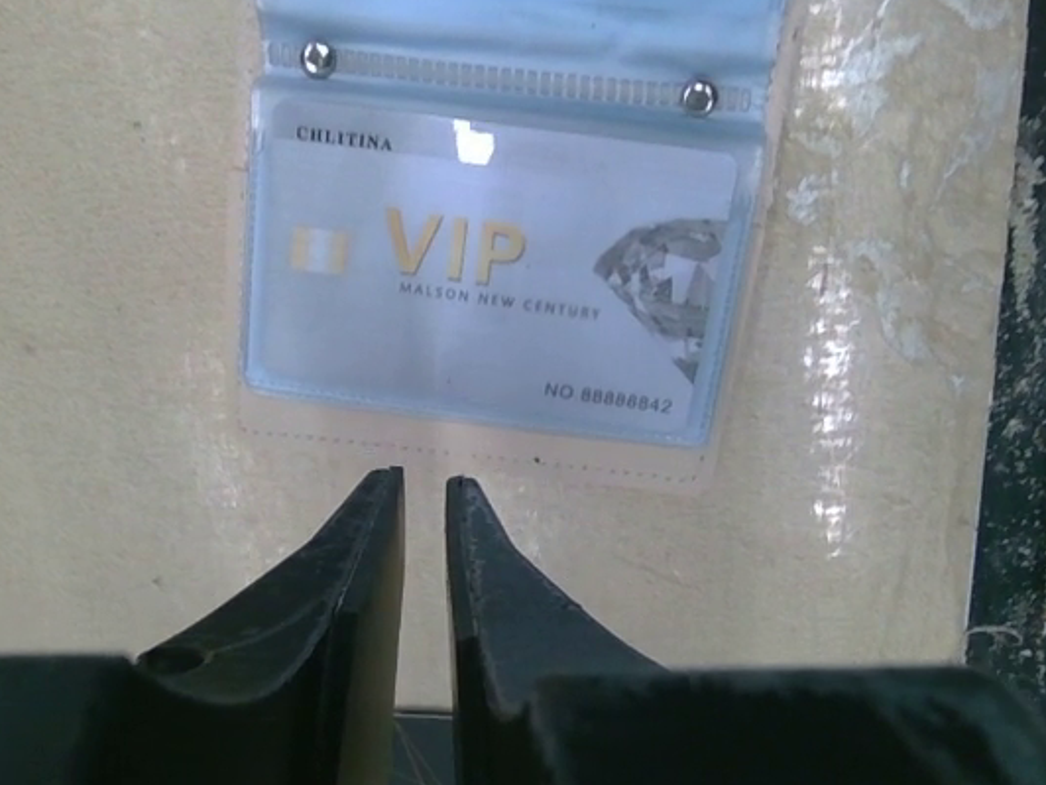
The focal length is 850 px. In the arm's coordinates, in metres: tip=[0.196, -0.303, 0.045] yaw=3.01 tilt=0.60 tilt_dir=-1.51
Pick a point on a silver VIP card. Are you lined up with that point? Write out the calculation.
Silver VIP card: pixel (498, 264)
Where the gripper would land if lowered straight down: (450, 422)
Error right in the image ≈ 0.009 m
Error up in the image ≈ 0.036 m
Image right, in the arm's axes = (cos(yaw), sin(yaw)) = (cos(3.01), sin(3.01)) = (-0.991, 0.131)
Image up, in the arm's axes = (-sin(yaw), cos(yaw)) = (-0.131, -0.991)
Move = error right · image right + error up · image up = 0.009 · (-0.991, 0.131) + 0.036 · (-0.131, -0.991) = (-0.014, -0.034) m
Goal = tip + move = (0.196, -0.303) + (-0.014, -0.034) = (0.182, -0.337) m
Length of the move = √((-0.014)² + (-0.034)²) = 0.037 m
Lined up (within 0.02 m)? 0.037 ≥ 0.02, so no
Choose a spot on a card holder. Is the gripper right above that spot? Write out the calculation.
Card holder: pixel (520, 18)
Where the gripper would land if lowered straight down: (450, 422)
Error right in the image ≈ 0.013 m
Error up in the image ≈ 0.082 m
Image right, in the arm's axes = (cos(yaw), sin(yaw)) = (cos(3.01), sin(3.01)) = (-0.991, 0.131)
Image up, in the arm's axes = (-sin(yaw), cos(yaw)) = (-0.131, -0.991)
Move = error right · image right + error up · image up = 0.013 · (-0.991, 0.131) + 0.082 · (-0.131, -0.991) = (-0.024, -0.080) m
Goal = tip + move = (0.196, -0.303) + (-0.024, -0.080) = (0.172, -0.383) m
Length of the move = √((-0.024)² + (-0.080)²) = 0.084 m
Lined up (within 0.02 m)? 0.084 ≥ 0.02, so no
